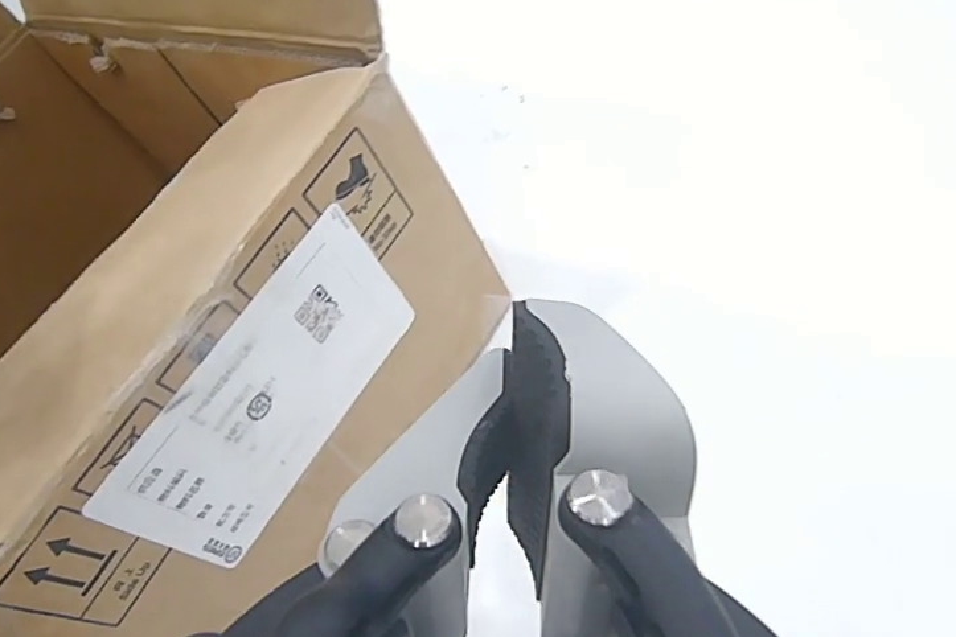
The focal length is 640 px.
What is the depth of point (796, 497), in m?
0.262
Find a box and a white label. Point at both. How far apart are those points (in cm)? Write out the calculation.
Box: at (135, 157), depth ≈ 40.7 cm
White label: at (200, 487), depth ≈ 21.8 cm
Difference across the image ≈ 22.3 cm
Depth difference = 40.7 - 21.8 = 18.9 cm
Distance = sqrt(difference across the image^2 + depth difference^2) = sqrt(22.3^2 + 18.9^2) = 29.2 cm
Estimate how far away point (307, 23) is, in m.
0.241
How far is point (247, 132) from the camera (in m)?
0.241
